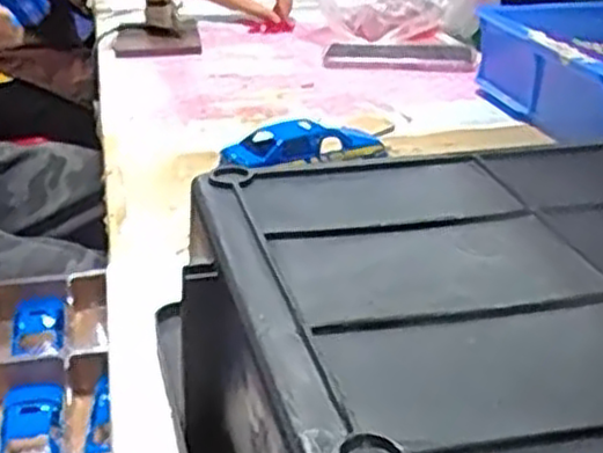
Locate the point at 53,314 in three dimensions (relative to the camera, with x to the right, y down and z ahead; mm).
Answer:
(-254, 90, 868)

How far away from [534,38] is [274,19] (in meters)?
0.47

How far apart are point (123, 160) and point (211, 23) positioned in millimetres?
517

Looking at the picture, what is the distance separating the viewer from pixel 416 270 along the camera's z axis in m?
0.31

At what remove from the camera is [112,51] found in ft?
3.33

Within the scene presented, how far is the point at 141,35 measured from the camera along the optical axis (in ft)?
3.44

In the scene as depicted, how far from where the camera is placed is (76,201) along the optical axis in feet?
3.95

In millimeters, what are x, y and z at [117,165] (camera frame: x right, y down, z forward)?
(-146, -49, 666)

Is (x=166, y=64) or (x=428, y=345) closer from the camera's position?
(x=428, y=345)

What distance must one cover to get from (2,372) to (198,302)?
49.7cm

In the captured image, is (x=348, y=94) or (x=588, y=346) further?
(x=348, y=94)

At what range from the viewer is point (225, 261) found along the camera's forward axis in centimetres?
32.1

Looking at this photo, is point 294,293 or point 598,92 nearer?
point 294,293

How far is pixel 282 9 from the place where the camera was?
3.707 feet

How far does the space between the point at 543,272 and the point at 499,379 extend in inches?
2.97

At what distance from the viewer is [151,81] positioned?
36.03 inches

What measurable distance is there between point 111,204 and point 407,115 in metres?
0.30

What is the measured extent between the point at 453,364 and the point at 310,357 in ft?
0.15

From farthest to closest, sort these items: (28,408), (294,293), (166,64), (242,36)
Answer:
(242,36), (166,64), (28,408), (294,293)

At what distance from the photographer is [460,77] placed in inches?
34.95

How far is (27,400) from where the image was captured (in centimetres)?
72.8

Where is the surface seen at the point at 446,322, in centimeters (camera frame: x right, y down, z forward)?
(4.9, 3.2, 28.4)

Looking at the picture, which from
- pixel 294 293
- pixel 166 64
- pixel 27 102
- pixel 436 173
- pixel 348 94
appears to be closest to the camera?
pixel 294 293
